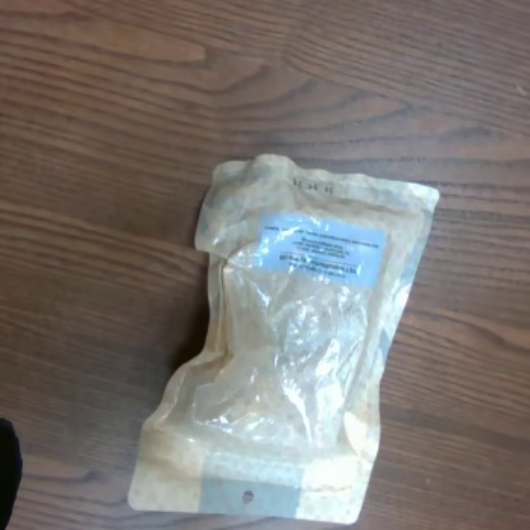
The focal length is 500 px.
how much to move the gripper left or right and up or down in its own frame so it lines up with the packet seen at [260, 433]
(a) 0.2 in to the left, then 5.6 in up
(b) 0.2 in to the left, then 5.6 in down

b

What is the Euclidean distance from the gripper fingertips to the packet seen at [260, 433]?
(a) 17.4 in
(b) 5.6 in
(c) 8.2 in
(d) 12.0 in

c

